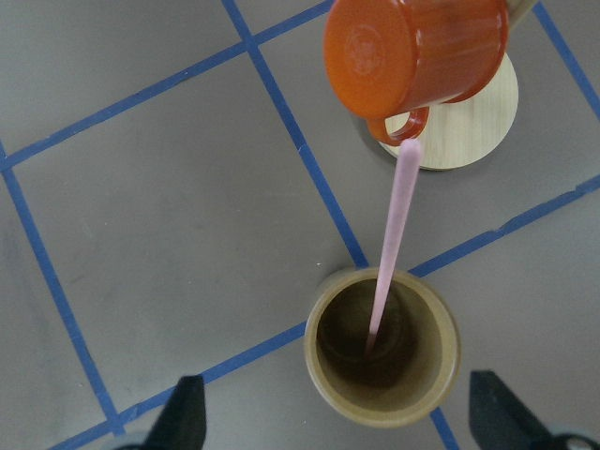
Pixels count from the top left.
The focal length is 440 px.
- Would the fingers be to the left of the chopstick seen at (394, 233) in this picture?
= Yes
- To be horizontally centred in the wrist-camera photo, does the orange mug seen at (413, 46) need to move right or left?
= left
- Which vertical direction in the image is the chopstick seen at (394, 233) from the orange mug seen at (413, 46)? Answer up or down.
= down
